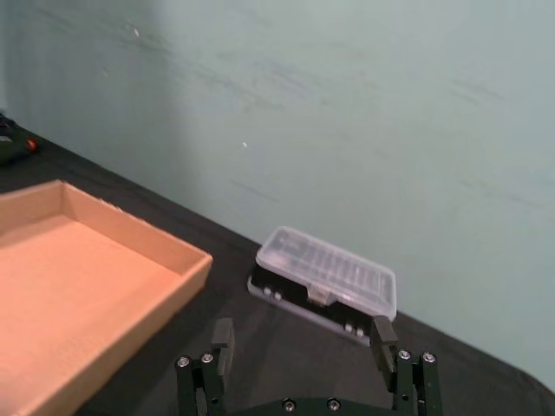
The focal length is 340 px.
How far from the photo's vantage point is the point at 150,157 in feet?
2.775

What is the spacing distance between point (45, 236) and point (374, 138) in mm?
537

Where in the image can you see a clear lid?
[325, 282]

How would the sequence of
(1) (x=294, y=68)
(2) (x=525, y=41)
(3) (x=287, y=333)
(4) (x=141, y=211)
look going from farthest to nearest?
(1) (x=294, y=68)
(2) (x=525, y=41)
(4) (x=141, y=211)
(3) (x=287, y=333)

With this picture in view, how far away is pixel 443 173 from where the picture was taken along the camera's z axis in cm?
61.4

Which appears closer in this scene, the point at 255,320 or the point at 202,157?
the point at 255,320

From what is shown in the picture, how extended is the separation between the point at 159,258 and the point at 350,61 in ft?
1.580

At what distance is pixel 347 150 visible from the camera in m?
0.665

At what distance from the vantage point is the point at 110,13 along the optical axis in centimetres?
76.8

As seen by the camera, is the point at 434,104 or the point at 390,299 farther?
the point at 434,104

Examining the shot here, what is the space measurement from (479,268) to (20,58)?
1.221 meters

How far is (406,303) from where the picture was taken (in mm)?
719

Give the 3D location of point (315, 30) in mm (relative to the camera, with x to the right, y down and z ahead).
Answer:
(71, -327, 623)

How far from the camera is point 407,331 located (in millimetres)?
408

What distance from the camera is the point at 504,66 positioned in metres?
0.536

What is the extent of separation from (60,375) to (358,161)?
56.8cm

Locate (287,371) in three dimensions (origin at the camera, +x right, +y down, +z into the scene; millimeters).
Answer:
(10, 145, 303)

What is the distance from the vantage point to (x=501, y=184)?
58.4cm
